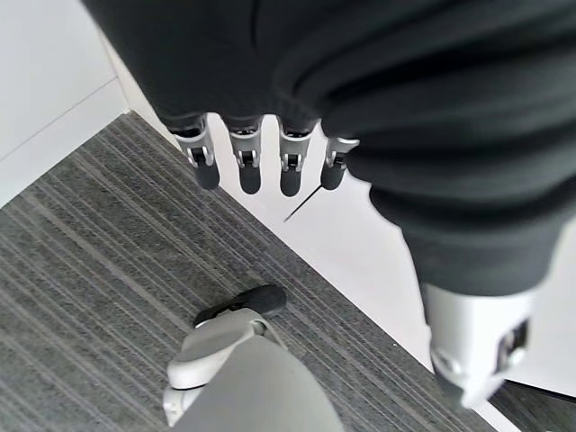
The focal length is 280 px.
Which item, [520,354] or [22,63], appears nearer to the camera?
[520,354]

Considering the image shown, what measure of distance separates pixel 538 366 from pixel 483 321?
19.03 inches

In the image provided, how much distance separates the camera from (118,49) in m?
0.06

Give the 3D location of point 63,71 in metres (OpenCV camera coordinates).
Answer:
(-0.326, -0.226, 0.397)

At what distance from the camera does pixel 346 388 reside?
580 millimetres

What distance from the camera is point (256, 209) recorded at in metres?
0.61

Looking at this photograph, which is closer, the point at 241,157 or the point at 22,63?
the point at 241,157

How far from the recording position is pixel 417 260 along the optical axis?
0.08 m

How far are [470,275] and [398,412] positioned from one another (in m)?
0.66

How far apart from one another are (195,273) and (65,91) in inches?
14.28

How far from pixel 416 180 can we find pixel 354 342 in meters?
0.60

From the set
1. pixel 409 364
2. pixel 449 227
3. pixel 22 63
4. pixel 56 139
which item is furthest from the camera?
pixel 409 364

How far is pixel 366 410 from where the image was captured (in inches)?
22.84

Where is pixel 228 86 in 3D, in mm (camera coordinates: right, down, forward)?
(-17, -38, 74)

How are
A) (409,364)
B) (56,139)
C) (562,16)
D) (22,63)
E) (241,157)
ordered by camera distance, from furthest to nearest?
(409,364)
(56,139)
(22,63)
(241,157)
(562,16)

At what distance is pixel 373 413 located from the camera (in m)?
0.58

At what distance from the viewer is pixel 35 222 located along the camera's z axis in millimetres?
540

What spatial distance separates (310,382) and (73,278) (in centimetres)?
53.8

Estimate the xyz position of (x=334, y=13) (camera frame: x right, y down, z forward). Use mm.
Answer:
(6, -36, 46)

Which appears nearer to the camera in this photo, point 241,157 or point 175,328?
point 241,157

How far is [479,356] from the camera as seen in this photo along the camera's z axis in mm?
80

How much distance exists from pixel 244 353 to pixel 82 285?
468 mm

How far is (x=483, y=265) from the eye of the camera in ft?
0.21
